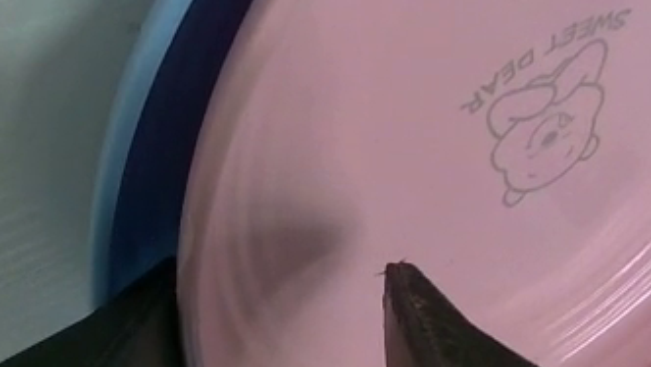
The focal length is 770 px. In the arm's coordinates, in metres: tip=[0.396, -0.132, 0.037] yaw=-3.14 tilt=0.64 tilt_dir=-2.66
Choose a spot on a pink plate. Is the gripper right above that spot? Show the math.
Pink plate: pixel (597, 12)
Where the gripper would land: (271, 262)
Offset right in the picture ≈ 0.088 m
Offset up in the picture ≈ 0.033 m
Picture right, in the arm's axes = (cos(yaw), sin(yaw)) = (cos(-3.14), sin(-3.14)) = (-1.000, -0.002)
Picture up, in the arm's axes = (-sin(yaw), cos(yaw)) = (0.002, -1.000)
Move = offset right × picture right + offset up × picture up = 0.088 × (-1.000, -0.002) + 0.033 × (0.002, -1.000) = (-0.088, -0.033) m
New position = tip + move = (0.396, -0.132) + (-0.088, -0.033) = (0.308, -0.165) m
Length of the move = √((-0.088)² + (-0.033)²) = 0.094 m
Lined up (within 0.02 m)? 0.094 ≥ 0.02, so no
